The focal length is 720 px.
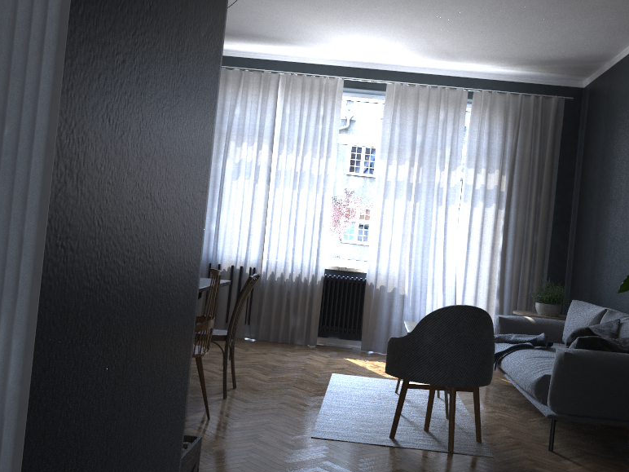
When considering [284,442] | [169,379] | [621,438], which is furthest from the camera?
[621,438]

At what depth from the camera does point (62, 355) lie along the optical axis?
1.19 meters

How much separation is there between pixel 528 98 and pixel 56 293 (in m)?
6.84

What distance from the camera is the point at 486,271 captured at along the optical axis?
24.0 feet

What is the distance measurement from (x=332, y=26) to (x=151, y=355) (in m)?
5.26

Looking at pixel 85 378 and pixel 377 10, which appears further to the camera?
pixel 377 10

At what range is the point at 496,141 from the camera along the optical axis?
7309 mm

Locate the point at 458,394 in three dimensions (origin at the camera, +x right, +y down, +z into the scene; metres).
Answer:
(1.12, 1.23, 5.59)

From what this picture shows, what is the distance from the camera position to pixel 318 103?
7424mm

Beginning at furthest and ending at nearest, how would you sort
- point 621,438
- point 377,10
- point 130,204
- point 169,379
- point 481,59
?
point 481,59, point 377,10, point 621,438, point 169,379, point 130,204

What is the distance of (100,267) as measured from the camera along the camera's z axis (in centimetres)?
131

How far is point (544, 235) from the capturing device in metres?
7.22

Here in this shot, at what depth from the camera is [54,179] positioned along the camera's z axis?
43.2 inches

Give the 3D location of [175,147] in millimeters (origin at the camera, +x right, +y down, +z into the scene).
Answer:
(-323, -205, 1701)

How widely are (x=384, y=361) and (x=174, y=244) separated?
210 inches

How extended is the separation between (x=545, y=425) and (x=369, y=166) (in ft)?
12.3

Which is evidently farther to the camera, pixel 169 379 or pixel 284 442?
pixel 284 442

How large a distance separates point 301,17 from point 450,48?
4.79ft

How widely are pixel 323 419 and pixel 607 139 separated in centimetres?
388

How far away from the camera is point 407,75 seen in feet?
24.8

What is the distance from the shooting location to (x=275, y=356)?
658cm

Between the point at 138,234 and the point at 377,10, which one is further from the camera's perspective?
the point at 377,10

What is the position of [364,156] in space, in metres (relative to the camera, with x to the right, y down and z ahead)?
(0.54, -0.86, 7.81)
